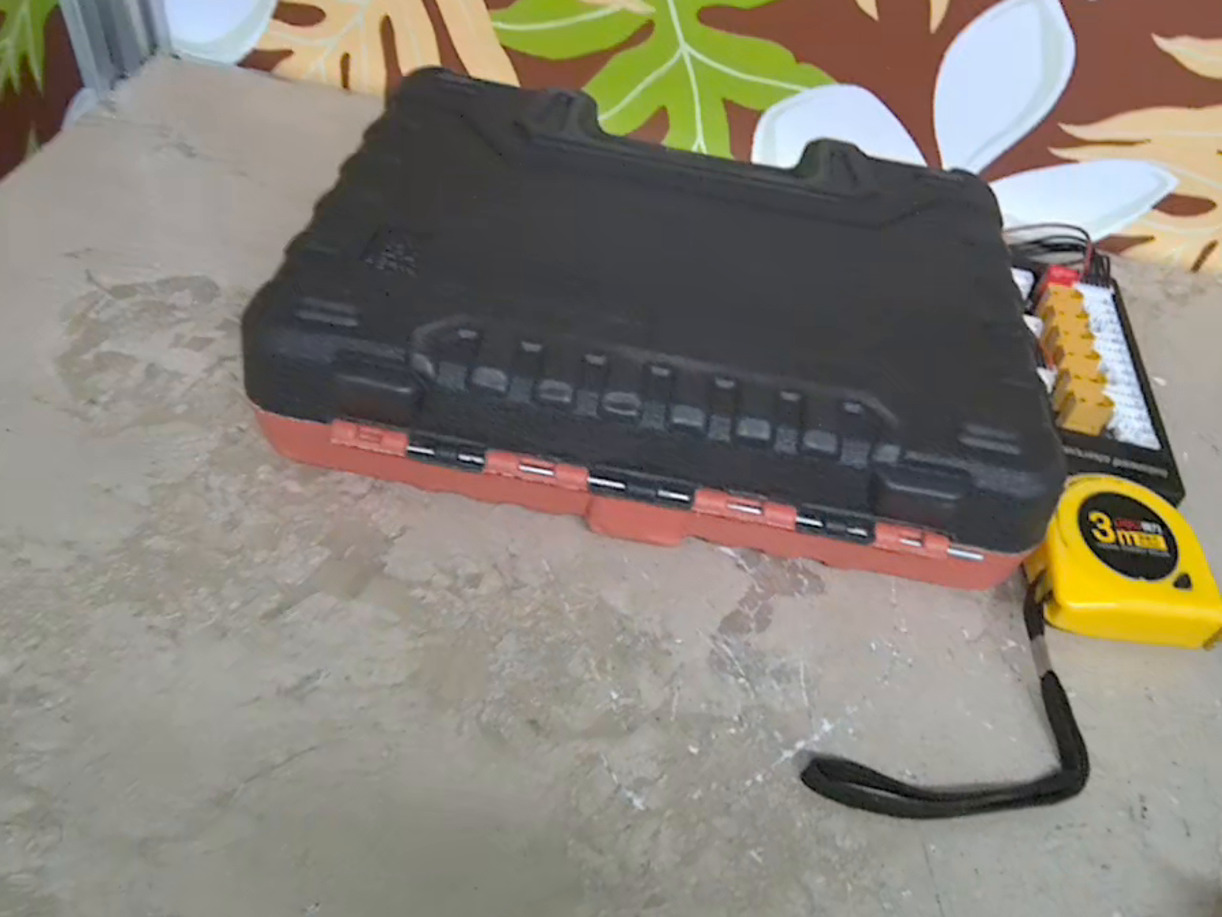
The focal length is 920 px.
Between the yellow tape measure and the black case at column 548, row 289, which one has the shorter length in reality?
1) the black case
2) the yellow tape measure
2
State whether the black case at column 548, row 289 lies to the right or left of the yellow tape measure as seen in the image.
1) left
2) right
1
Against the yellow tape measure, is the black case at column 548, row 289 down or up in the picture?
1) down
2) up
2
